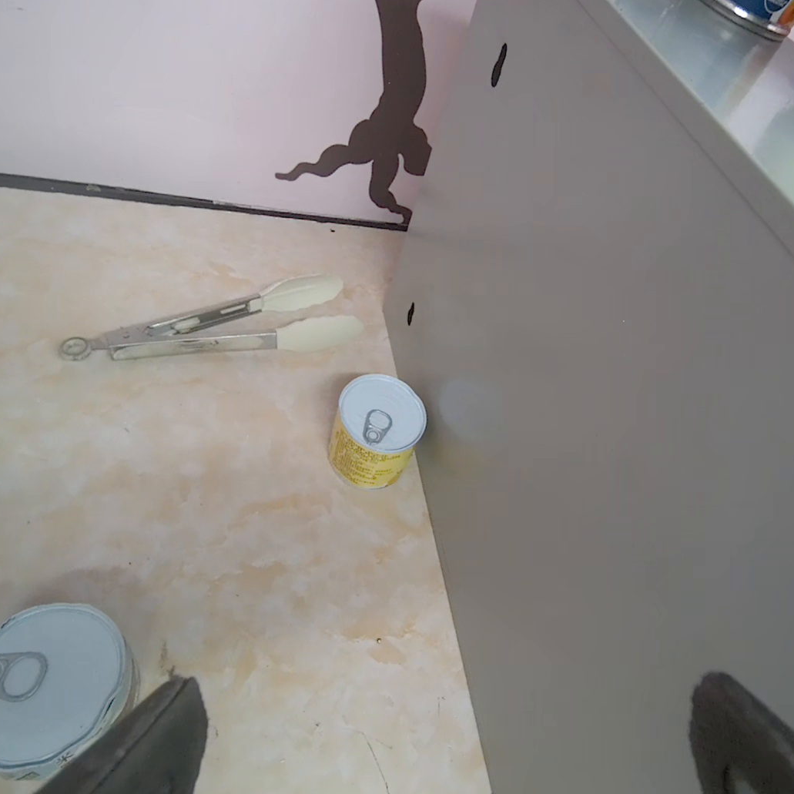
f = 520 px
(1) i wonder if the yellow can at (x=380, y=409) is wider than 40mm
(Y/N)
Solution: Y
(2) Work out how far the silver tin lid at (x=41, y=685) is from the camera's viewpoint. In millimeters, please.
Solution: about 264mm
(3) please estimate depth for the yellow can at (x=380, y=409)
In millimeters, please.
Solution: about 434mm
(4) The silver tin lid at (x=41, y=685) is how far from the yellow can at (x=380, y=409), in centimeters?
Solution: about 26.5cm
